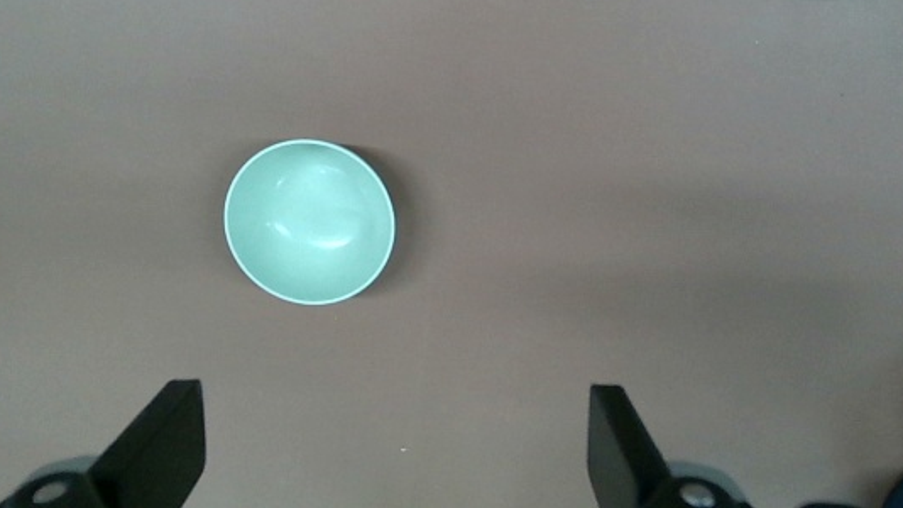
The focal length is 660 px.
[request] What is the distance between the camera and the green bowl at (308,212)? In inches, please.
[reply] 22.1
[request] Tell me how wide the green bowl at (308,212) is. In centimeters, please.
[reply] 13.7
